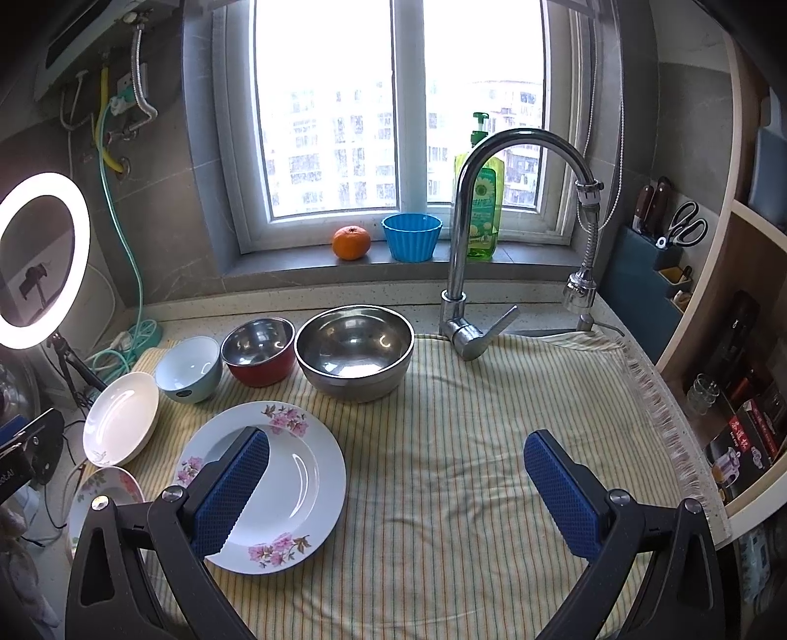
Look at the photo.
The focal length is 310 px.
1. Measure the width of the light blue bowl at <411, 234> from the image.
0.095 meters.
2. Depth estimate for the chrome faucet, please.
0.403 meters.
3. Of the floral plate at <293, 509> and the light blue bowl at <411, 234>, which lies nearer to the camera?
The floral plate.
4. Estimate the distance from the camera to the striped cloth.
0.241 meters.
